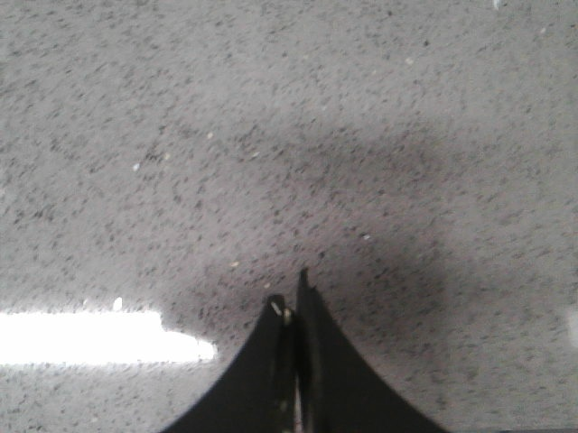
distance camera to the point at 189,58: 244 millimetres.
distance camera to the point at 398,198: 249 millimetres.
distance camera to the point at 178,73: 243 millimetres.
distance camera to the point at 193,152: 239 millimetres.
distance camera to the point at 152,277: 231 millimetres.
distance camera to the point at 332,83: 251 millimetres.
